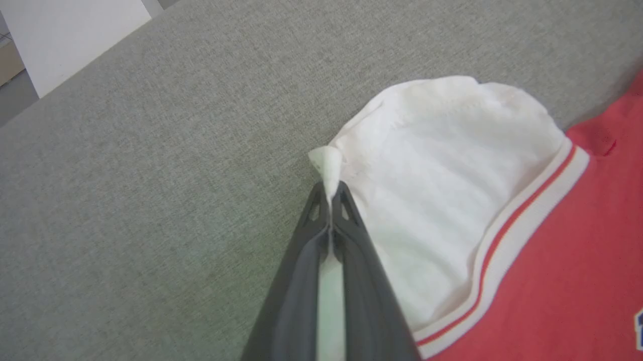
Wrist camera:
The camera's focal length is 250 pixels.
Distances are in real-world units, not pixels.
straight-line distance the spot at pixel x=549, y=275 to the spot at pixel x=307, y=156	13.1 cm
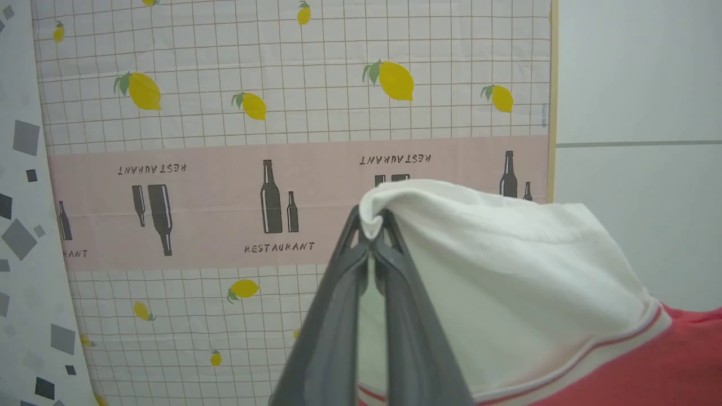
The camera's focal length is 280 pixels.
straight-line distance the printed panel seen at x=282, y=113 to the pale wooden strip seen at x=553, y=84	65.6 cm
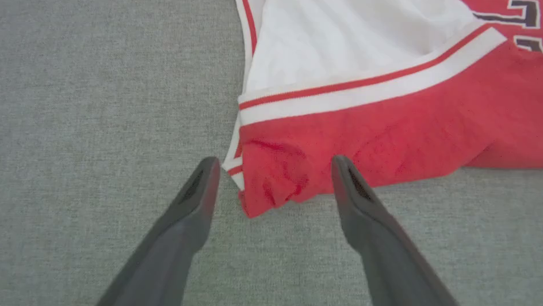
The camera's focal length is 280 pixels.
straight-line distance the spot at pixel x=415, y=113 to the garment seen at x=413, y=120	0.4 cm
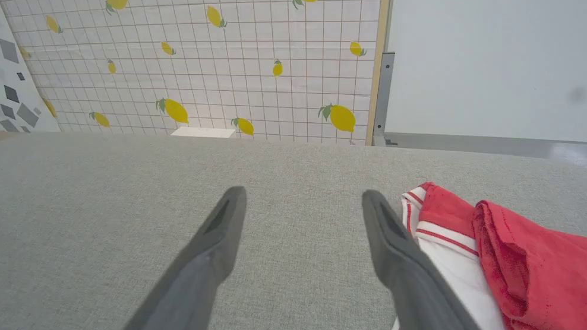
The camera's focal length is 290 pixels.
straight-line distance the spot at pixel x=469, y=268 to the garment seen at x=537, y=278	5.1 cm
